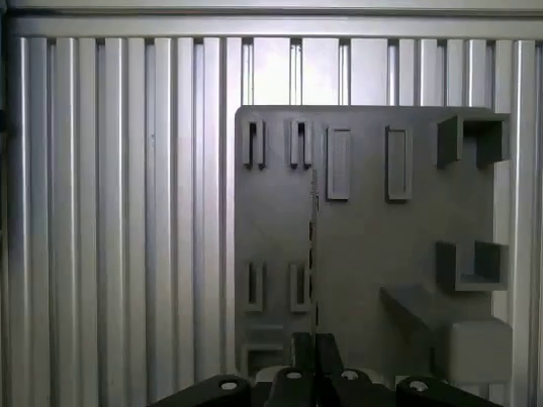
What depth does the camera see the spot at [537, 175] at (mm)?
around 321 mm
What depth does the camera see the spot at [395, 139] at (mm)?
around 308 mm
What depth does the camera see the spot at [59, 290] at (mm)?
around 326 mm
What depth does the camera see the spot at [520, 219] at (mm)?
around 320 mm
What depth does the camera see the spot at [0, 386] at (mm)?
around 324 mm
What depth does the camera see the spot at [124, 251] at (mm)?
around 327 mm
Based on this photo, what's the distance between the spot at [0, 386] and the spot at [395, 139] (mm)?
around 378 mm
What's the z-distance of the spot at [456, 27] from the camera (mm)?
around 326 mm
